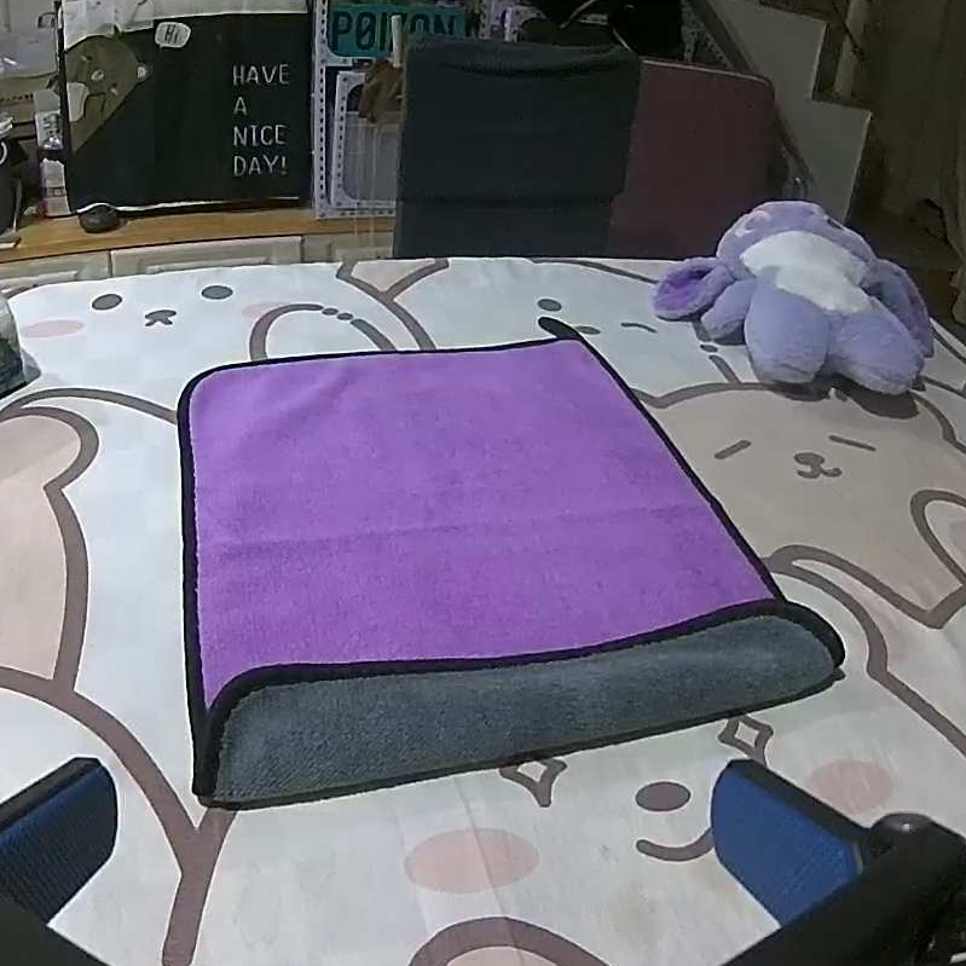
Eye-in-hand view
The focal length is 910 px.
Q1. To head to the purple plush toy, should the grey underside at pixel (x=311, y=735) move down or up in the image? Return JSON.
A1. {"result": "up"}

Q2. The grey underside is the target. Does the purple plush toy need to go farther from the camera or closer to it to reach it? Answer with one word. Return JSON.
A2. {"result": "closer"}

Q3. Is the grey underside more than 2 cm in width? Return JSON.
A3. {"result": true}

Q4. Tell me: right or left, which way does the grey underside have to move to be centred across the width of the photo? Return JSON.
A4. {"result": "right"}

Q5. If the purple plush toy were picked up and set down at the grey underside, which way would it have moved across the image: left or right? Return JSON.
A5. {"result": "left"}

